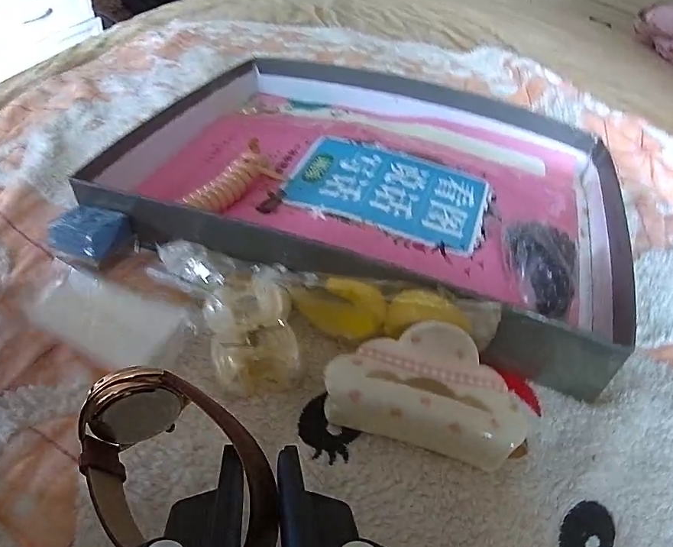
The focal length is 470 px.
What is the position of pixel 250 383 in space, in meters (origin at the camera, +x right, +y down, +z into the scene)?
(-0.032, 0.041, 0.171)

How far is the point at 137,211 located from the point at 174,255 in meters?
0.042

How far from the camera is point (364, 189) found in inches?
11.39

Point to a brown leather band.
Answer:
[142,412]

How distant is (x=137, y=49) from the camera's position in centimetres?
56.4

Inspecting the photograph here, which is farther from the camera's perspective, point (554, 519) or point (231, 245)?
point (231, 245)

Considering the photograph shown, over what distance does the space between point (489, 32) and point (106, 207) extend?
30.50 inches

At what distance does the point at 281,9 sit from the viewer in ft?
2.557

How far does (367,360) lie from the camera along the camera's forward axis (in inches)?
6.64

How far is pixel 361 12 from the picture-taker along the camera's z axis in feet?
2.522

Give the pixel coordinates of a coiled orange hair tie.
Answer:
(228, 186)

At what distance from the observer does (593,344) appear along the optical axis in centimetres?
17.0

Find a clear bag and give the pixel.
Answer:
(111, 315)

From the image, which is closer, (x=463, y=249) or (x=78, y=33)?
(x=463, y=249)

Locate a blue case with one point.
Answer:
(87,232)

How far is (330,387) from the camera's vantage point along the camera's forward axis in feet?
0.518

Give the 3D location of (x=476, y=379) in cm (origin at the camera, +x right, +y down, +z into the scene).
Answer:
(5.3, 3.7, 16.6)

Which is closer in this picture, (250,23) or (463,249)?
(463,249)

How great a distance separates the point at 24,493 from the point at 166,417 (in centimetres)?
7.7

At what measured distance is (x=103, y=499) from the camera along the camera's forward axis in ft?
0.367

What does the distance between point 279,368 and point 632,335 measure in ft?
0.487
